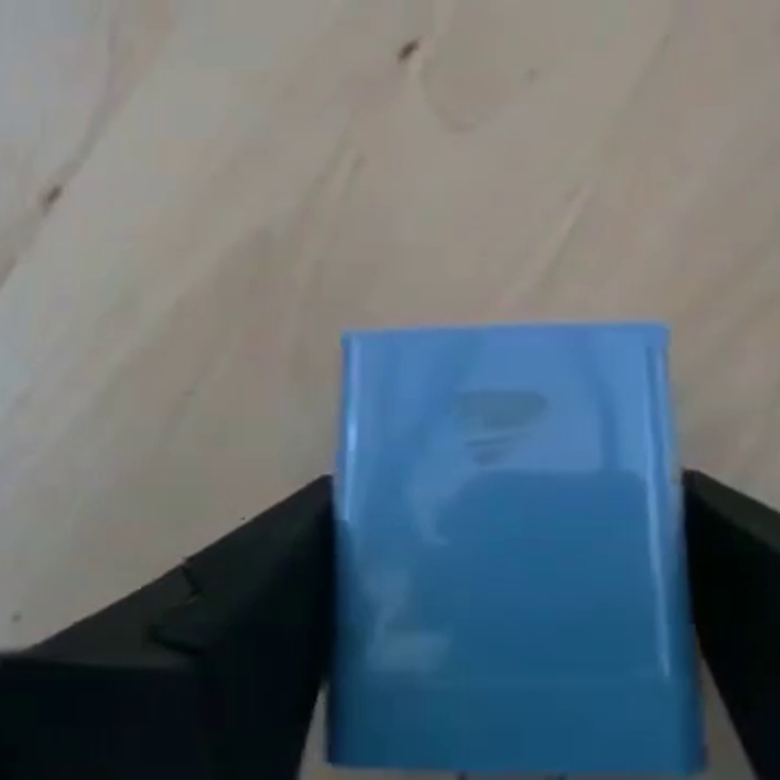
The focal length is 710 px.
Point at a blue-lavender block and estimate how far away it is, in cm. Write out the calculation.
Position in the image: (510, 531)
Opposite edges: (334, 549), (683, 549)
Size in pixels = 683 - 334 = 349 px
Real size ~ 4.2 cm
Depth = focal length * real size / size in pixels = 710 * 4.2 / 349 = 8.5 cm
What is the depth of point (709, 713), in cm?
10.2
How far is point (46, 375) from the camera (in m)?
0.129
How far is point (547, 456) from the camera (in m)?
0.086
